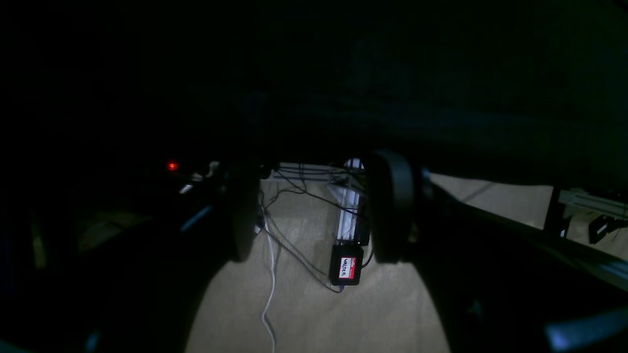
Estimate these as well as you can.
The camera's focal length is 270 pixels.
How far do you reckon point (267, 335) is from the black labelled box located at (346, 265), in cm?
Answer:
38.5 cm
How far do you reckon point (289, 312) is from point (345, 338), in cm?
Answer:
24.5 cm
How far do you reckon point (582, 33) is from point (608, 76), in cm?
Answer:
2.7 cm
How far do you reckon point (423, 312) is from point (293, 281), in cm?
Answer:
53.8 cm
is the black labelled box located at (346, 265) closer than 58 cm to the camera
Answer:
no
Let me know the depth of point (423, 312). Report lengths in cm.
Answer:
103.5 cm
